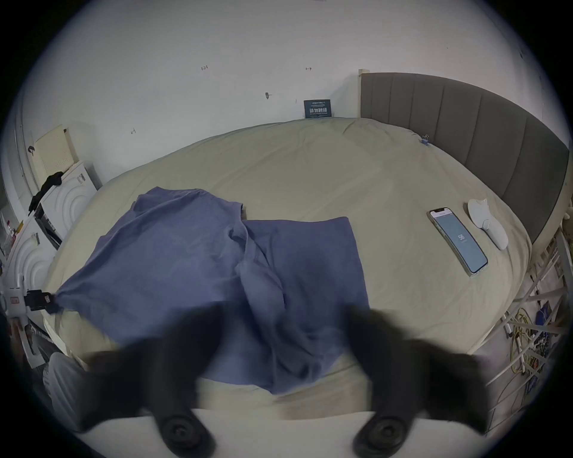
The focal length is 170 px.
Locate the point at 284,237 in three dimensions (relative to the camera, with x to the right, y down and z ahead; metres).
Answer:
(-0.003, 0.012, 0.234)

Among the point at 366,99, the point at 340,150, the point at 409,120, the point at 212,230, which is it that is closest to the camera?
the point at 212,230

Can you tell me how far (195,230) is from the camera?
0.28 meters

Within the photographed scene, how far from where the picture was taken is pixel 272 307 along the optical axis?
0.573 ft

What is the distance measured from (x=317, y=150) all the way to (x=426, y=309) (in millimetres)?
446

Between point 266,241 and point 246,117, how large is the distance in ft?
3.25

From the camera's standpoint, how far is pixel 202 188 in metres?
0.37

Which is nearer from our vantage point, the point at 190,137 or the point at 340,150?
the point at 340,150

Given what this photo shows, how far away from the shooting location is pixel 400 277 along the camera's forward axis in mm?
177

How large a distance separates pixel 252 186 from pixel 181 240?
0.587ft

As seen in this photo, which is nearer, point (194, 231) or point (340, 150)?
point (194, 231)

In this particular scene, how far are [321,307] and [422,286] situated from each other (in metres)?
0.13

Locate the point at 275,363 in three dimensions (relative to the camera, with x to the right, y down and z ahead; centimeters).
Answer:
(-1.2, 13.5, 13.6)

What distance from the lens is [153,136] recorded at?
814 mm

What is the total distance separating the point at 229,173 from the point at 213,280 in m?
0.29

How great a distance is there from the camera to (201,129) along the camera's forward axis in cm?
87.7

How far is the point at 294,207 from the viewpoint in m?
0.28

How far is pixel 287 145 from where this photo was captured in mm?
504

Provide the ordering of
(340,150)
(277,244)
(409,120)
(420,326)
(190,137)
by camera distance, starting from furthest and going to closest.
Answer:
(190,137)
(409,120)
(340,150)
(277,244)
(420,326)

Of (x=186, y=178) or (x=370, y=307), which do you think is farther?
(x=186, y=178)

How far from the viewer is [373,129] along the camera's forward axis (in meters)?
0.57

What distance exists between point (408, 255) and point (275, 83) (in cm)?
109.7

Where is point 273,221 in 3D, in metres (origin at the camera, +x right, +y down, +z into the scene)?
(-0.020, -0.011, 0.257)
